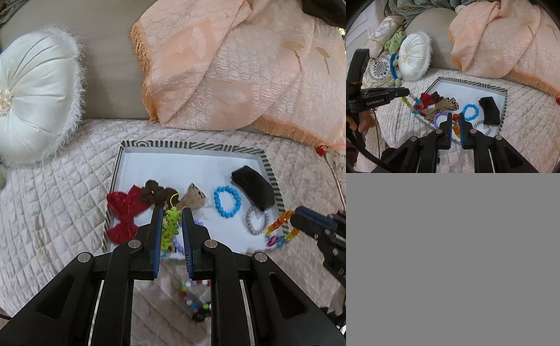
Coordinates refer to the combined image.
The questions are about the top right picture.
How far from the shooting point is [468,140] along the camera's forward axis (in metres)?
0.070

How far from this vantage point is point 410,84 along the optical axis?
532mm

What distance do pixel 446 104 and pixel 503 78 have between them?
0.293 metres

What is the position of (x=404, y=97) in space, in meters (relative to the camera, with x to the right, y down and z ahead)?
(-0.122, 0.007, 0.181)

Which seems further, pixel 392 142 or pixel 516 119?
pixel 392 142

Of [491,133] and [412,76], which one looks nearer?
[491,133]

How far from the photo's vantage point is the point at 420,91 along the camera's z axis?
0.443 m

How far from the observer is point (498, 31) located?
228 millimetres

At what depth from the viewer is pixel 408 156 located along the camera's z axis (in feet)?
0.142

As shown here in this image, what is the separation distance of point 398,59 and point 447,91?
57.6 centimetres

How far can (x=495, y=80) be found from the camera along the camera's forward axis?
355 mm

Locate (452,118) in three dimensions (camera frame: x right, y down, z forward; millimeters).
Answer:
(-2, 33, 110)

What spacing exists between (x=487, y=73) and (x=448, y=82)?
0.197m

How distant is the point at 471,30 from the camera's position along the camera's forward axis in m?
0.275

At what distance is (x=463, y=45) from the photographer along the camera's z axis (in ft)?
1.079

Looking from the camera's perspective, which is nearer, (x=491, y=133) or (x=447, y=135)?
(x=447, y=135)

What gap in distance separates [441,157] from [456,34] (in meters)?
0.530
